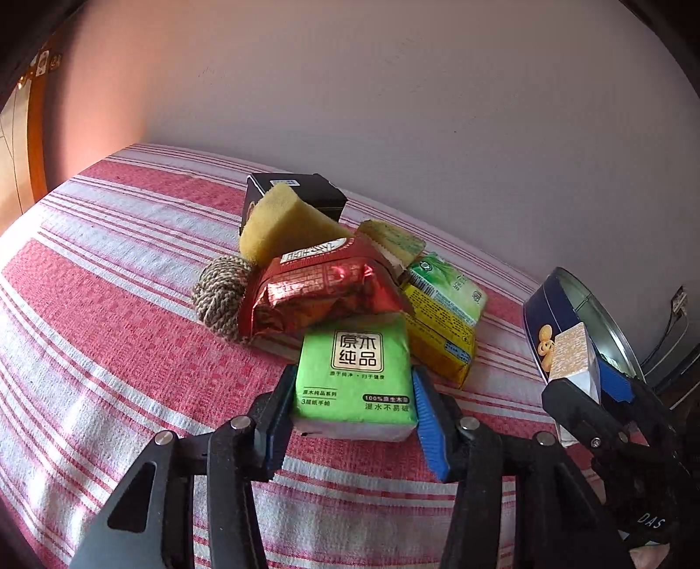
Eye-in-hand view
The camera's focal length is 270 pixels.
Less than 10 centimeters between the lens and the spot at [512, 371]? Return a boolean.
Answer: false
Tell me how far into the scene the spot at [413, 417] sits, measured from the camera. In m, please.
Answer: about 0.092 meters
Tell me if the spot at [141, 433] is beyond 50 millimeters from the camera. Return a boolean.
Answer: true
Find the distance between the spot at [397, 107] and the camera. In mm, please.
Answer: about 245 millimeters
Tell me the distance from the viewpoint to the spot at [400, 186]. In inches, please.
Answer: about 12.4 inches
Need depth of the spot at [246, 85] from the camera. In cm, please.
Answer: about 23.3 centimeters
